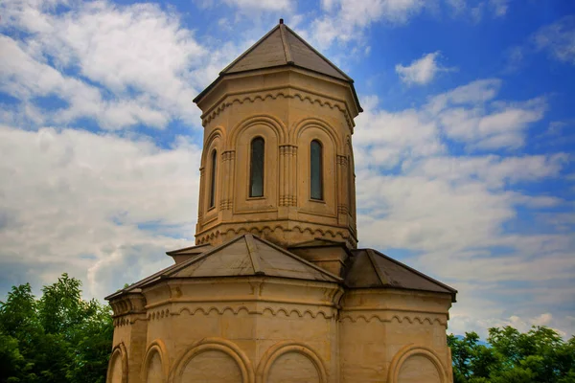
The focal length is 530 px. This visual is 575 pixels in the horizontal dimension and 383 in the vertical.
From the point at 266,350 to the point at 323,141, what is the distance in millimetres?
7431

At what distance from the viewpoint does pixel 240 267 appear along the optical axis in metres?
12.2

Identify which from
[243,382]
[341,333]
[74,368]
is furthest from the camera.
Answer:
[74,368]

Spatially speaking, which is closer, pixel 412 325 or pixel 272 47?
pixel 412 325

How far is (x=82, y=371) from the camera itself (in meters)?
27.9

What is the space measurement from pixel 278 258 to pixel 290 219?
2452 millimetres

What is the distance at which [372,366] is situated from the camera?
43.1 ft

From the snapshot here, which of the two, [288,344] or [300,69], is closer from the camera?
[288,344]

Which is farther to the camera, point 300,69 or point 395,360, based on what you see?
point 300,69

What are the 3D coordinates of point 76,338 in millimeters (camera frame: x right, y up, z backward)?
(-13381, -9315, -33625)

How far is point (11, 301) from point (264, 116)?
93.6 ft

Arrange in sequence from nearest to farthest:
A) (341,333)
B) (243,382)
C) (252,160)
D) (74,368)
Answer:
(243,382), (341,333), (252,160), (74,368)

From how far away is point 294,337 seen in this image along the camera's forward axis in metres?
12.0

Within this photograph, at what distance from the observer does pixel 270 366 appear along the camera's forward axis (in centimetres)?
1157

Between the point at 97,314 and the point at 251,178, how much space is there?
27.5 metres

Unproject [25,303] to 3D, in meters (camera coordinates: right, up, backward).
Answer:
(-17.78, -7.58, -36.03)

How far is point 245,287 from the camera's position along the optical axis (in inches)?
466

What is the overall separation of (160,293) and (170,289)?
2.17 ft

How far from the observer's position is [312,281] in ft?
40.8

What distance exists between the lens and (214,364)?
37.9 ft

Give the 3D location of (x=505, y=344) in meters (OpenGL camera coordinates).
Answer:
(12.26, -8.60, -29.86)

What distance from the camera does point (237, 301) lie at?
464 inches

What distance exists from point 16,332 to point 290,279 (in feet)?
87.5
